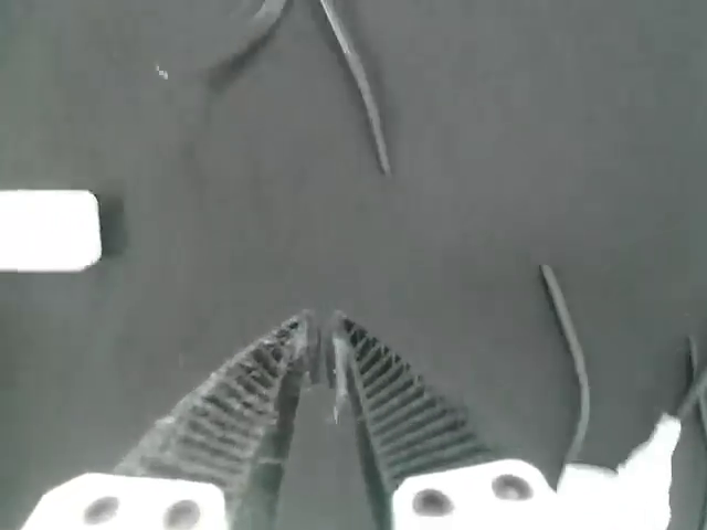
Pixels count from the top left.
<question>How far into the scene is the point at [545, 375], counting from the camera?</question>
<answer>About 284mm</answer>
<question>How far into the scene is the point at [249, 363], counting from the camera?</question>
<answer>About 108mm</answer>
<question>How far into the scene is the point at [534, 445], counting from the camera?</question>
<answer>About 292mm</answer>
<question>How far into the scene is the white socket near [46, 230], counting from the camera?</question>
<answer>About 237mm</answer>
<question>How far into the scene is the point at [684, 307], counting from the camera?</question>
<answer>About 283mm</answer>
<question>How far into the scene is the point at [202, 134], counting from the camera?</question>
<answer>About 238mm</answer>
